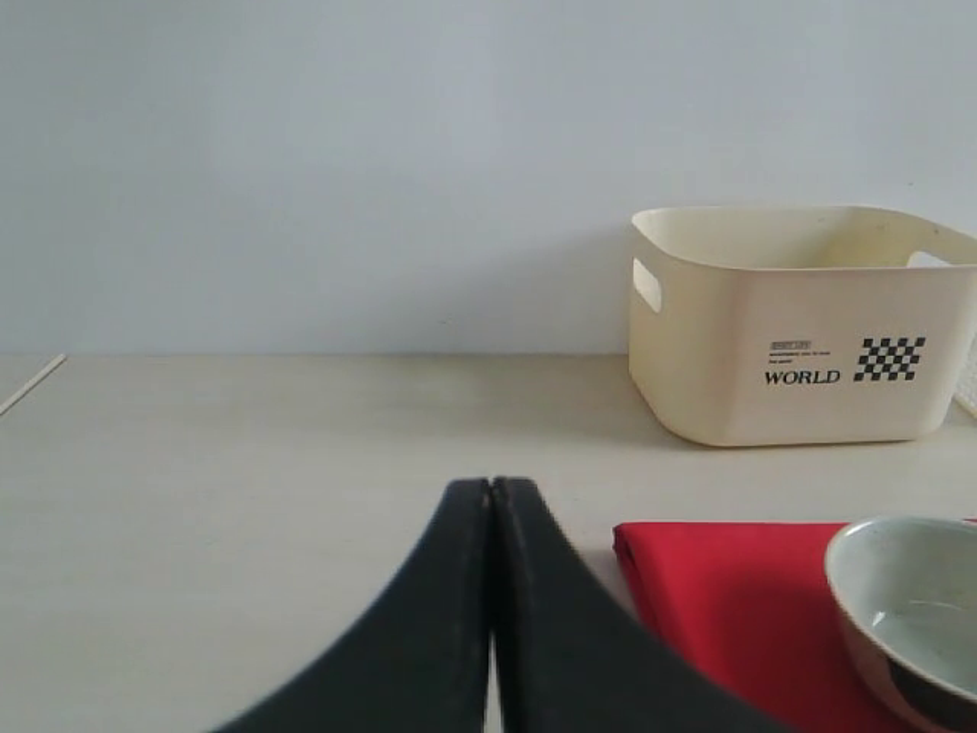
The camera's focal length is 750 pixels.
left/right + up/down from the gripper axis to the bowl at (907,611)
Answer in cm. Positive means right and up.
[19, -17]
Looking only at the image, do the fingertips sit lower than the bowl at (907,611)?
no
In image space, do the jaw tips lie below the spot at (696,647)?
no
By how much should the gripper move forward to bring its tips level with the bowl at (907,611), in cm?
18
